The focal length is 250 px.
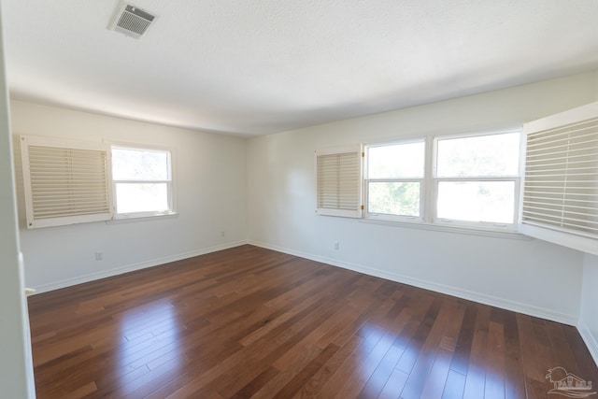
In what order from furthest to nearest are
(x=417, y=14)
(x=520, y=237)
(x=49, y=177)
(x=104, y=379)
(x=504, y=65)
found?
(x=49, y=177), (x=520, y=237), (x=504, y=65), (x=104, y=379), (x=417, y=14)

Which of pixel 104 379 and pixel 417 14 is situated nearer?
pixel 417 14

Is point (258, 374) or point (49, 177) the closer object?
point (258, 374)

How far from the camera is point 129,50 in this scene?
1880mm

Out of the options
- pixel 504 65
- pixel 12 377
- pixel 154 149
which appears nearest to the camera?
pixel 12 377

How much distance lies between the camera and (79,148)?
336cm

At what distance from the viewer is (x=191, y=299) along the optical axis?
2990 millimetres

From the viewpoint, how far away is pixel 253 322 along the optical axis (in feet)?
8.25

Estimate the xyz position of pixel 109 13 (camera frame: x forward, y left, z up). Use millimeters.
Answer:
(1485, 1128, 1108)

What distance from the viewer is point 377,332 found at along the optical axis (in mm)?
2367

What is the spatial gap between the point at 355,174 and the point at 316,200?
0.88 m

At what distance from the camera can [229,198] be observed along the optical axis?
5.31 m

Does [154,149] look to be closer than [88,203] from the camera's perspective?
No

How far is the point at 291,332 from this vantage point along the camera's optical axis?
2.36 metres

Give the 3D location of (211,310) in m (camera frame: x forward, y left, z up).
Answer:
(2.74, 0.96, -1.22)

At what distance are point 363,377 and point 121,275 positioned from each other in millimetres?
3672

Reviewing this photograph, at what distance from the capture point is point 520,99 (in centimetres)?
261

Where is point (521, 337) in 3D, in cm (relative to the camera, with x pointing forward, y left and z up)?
(226, -202, -125)

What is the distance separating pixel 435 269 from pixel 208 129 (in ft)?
13.9

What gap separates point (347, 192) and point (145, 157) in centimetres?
333

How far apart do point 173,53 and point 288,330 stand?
8.46 feet

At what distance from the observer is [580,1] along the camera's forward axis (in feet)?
4.63

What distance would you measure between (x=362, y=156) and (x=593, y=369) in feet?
9.78
